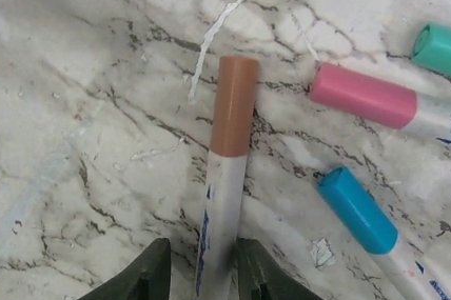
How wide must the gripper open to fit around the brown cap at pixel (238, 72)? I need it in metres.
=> 0.012 m
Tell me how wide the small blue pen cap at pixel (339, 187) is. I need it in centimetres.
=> 1.2 cm
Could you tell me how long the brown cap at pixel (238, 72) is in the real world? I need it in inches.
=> 1.2 in
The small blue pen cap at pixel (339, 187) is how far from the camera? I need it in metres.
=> 0.133 m
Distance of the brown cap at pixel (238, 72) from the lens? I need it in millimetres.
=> 124 mm
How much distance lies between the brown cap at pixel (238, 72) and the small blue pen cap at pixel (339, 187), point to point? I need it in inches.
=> 1.9 in
